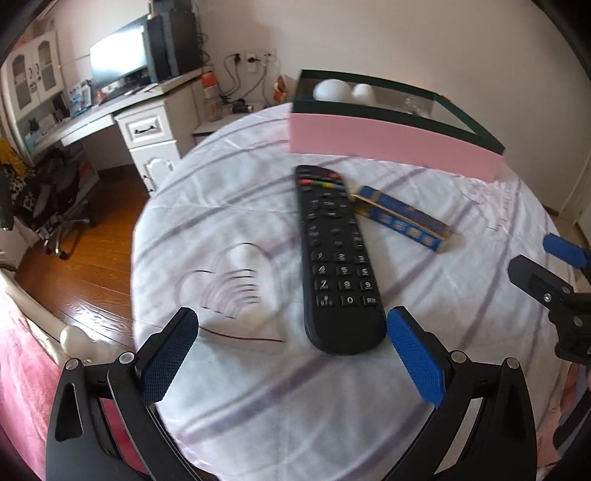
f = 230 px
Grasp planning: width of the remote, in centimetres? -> Approximately 3.9cm.
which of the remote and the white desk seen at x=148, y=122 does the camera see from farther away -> The white desk is the more distant one.
